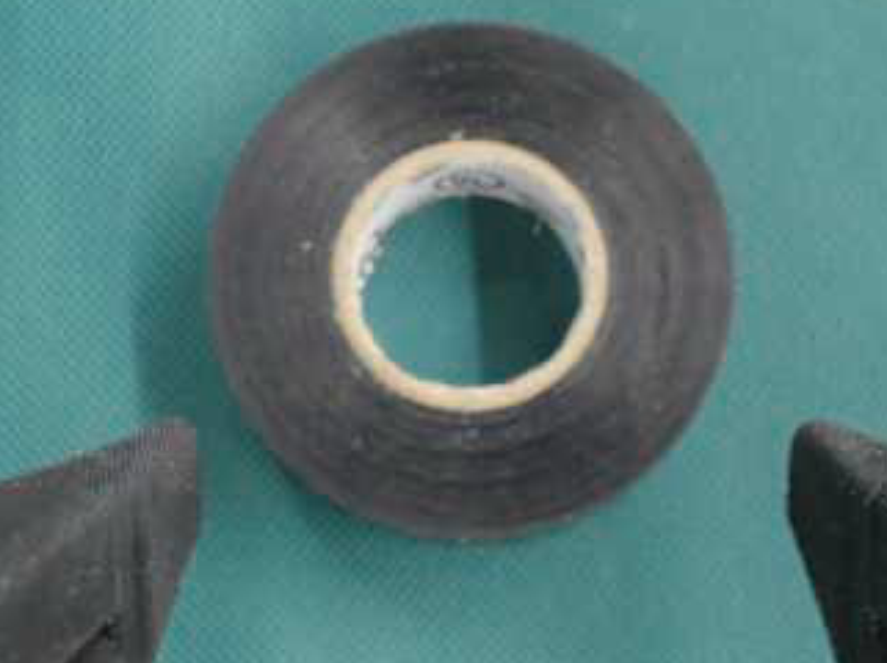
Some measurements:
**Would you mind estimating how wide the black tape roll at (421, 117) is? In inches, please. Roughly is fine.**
Somewhere near 3 inches.

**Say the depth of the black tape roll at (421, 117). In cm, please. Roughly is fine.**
Estimated at 24 centimetres.

